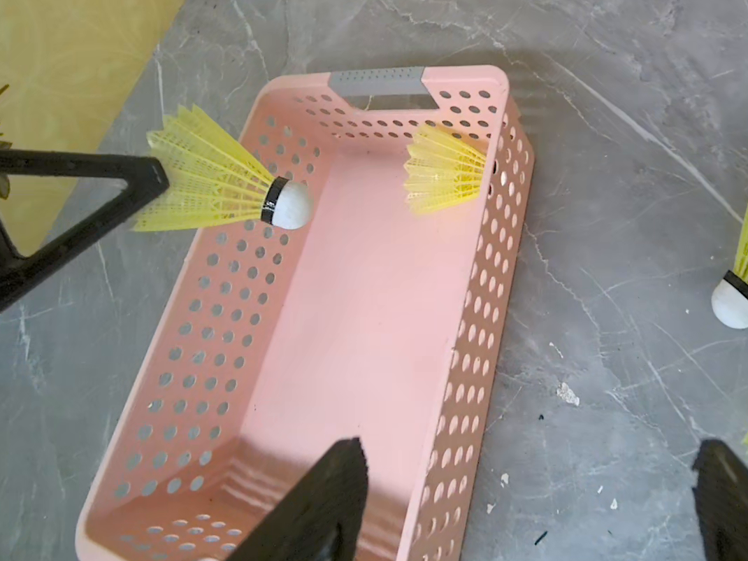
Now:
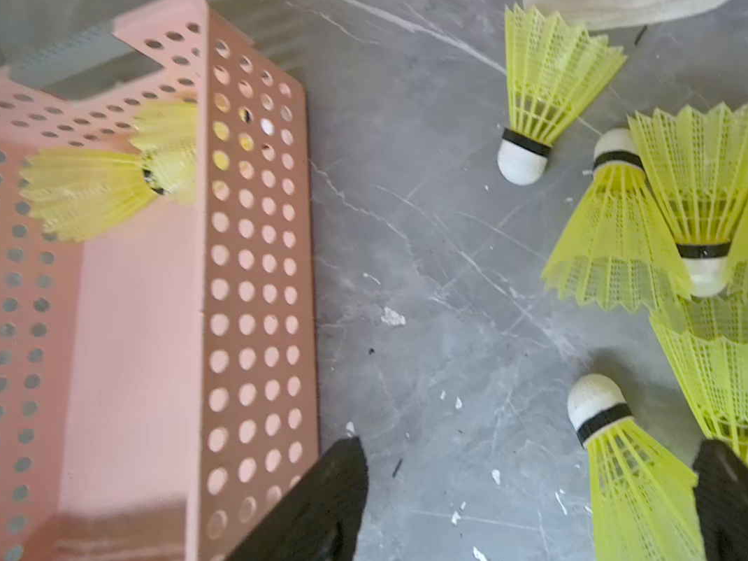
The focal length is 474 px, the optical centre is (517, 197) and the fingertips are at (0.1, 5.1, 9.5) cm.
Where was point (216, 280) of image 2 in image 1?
[461, 320]
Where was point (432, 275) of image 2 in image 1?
[615, 371]
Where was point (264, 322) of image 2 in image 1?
[473, 363]
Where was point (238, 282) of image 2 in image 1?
[470, 324]
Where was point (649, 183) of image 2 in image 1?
out of view
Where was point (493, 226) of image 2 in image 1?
[686, 351]
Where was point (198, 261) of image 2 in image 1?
[455, 301]
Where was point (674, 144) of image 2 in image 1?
out of view
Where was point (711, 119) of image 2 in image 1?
out of view
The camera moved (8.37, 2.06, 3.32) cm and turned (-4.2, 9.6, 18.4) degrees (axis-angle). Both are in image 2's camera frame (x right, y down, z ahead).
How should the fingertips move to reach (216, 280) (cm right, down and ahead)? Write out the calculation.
Same point in image 1: (461, 320)
Lens distortion: small
With the camera's turn undone = (461, 320) rotated by (4.2, -9.6, -18.4) degrees = (418, 311)
Shift in x = 418 − 216 = 202 px
Pixels from centre = 418 − 517 = -99 px
Depth = (focal length × move right − pixels from centre × move ahead) ÷ shift = (474 × 8.37 − (-99) × 3.32) ÷ 202 = (3967.38 − (-328.68)) ÷ 202 = 4296.06 ÷ 202 = 21.3 cm
Right of the camera ≈ -13.6 cm
Down from the camera ≈ 3.5 cm
From the fingertips = (right, down, depth) − fingertips = (-13.6, 3.5, 21.3) − (0.1, 5.1, 9.5) = (-13.7, -1.6, 11.8) cm
Between the fingers? no
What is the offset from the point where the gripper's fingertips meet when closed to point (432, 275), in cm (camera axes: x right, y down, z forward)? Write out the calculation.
Same point in image 1: (615, 371)
Lens distortion: small
With the camera's turn undone = (615, 371) rotated by (4.2, -9.6, -18.4) degrees = (576, 304)
Shift in x = 576 − 432 = 144 px
Pixels from centre = 576 − 517 = 59 px
Depth = (focal length × move right − pixels from centre × move ahead) ÷ shift = (474 × 8.37 − 59 × 3.32) ÷ 144 = (3967.38 − 195.88) ÷ 144 = 3771.5 ÷ 144 = 26.2 cm
Right of the camera ≈ -4.7 cm
Down from the camera ≈ 4.0 cm
From the fingertips = (right, down, depth) − fingertips = (-4.7, 4.0, 26.2) − (0.1, 5.1, 9.5) = (-4.8, -1.1, 16.7) cm
Between the fingers? no
